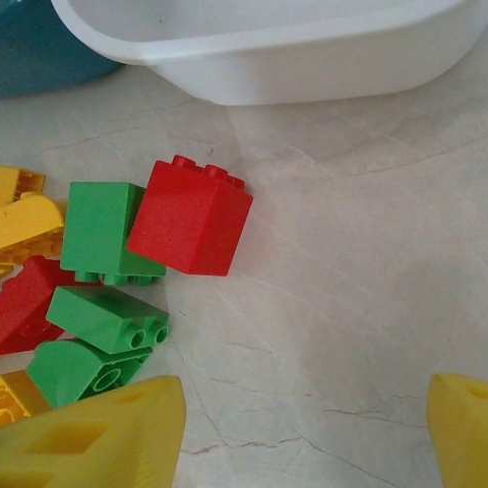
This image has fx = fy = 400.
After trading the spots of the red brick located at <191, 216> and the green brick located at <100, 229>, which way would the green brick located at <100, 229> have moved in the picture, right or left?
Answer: Right
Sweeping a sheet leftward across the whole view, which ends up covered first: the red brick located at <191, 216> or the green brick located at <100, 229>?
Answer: The red brick
